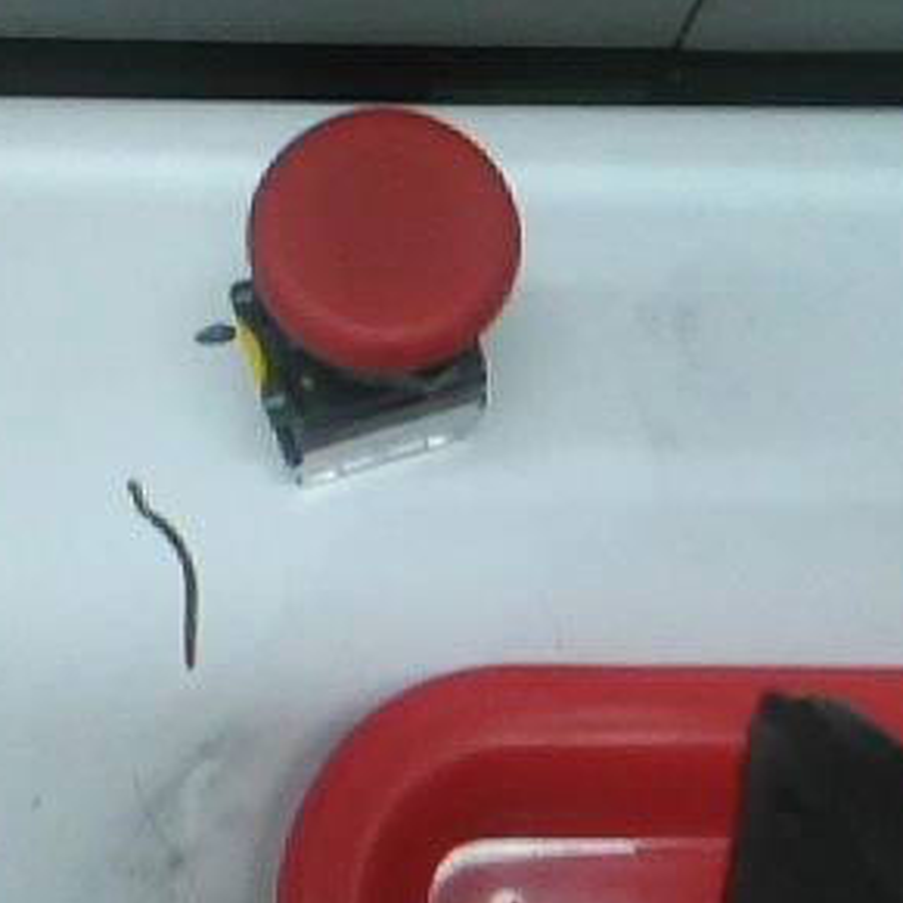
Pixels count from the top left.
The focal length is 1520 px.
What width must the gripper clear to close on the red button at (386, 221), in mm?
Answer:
My estimate is 38 millimetres.
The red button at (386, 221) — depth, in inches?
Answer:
About 8.3 inches from the camera.
